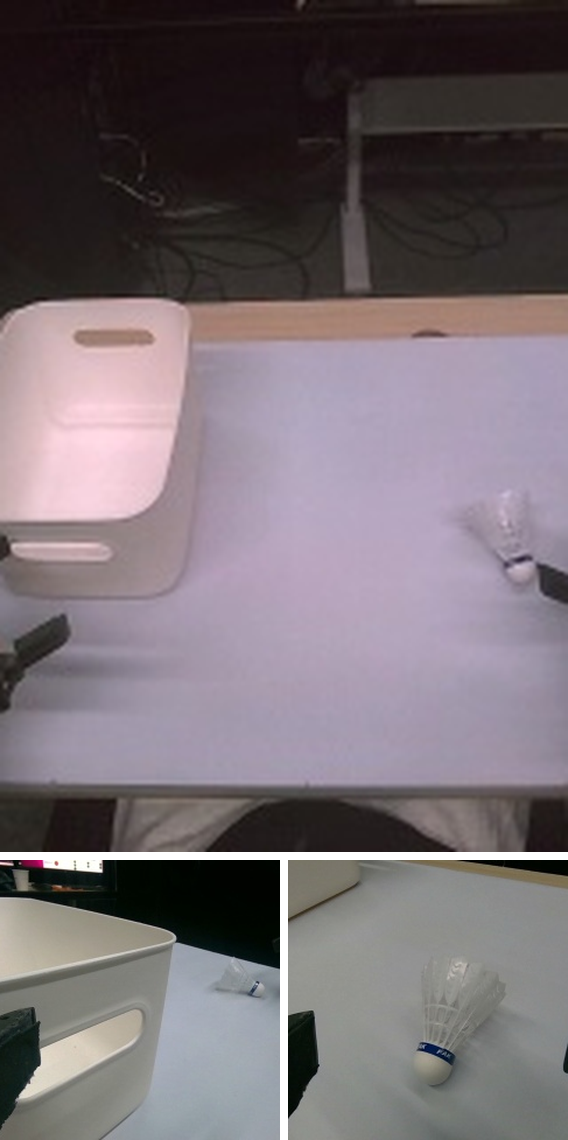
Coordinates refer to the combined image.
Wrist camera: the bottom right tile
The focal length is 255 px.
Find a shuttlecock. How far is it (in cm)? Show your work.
Pixel: (453, 1016)
Opposite edges: (415, 1052), (477, 963)
Size in the image = √((477 - 415)² + (1052 - 963)²) = 108 px
Actual size ≈ 7.0 cm
Depth = focal length × actual size / size in the image = 255 × 7.0 / 108 = 16.5 cm
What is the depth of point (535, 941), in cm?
25.4
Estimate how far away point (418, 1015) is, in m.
0.209
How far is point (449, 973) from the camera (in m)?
0.167
